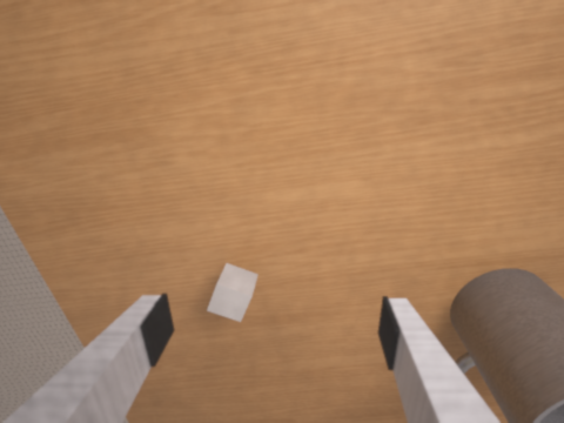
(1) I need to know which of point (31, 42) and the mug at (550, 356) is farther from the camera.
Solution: point (31, 42)
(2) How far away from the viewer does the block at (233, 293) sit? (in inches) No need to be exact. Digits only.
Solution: 8
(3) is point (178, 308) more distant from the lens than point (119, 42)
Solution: Yes.
